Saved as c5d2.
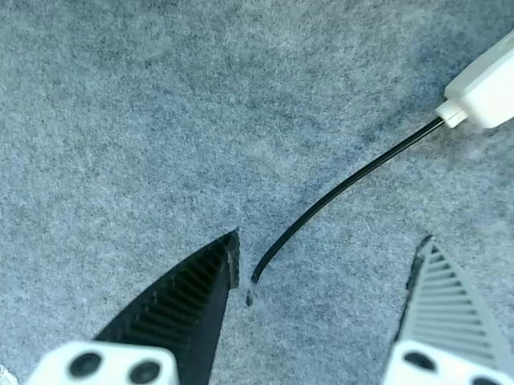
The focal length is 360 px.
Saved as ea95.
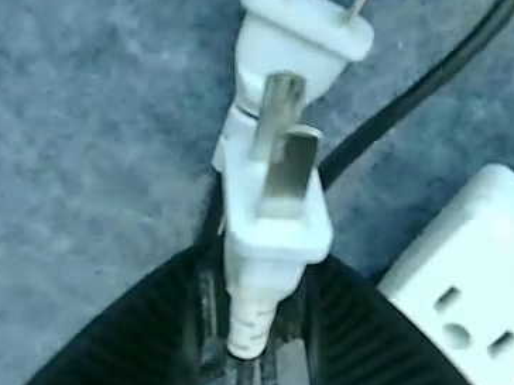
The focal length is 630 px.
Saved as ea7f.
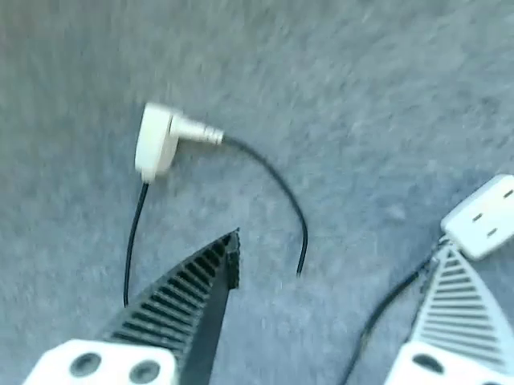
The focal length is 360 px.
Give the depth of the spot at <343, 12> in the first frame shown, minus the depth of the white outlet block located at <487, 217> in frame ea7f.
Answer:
-55 mm
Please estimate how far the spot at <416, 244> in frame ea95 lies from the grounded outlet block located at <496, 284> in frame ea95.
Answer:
17 mm
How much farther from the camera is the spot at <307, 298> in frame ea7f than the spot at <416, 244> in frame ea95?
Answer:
149 mm
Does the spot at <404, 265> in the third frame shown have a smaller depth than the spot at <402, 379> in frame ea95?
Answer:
no
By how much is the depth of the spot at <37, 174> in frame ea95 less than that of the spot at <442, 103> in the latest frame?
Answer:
105 mm
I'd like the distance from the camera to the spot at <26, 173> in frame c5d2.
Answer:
216 mm
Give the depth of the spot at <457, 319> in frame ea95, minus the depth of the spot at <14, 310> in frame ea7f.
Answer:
-246 mm
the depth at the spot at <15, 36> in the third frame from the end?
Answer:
200 mm
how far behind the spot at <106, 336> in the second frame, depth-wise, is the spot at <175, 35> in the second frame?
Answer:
22 mm
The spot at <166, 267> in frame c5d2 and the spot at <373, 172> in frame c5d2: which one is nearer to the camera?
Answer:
the spot at <373, 172> in frame c5d2
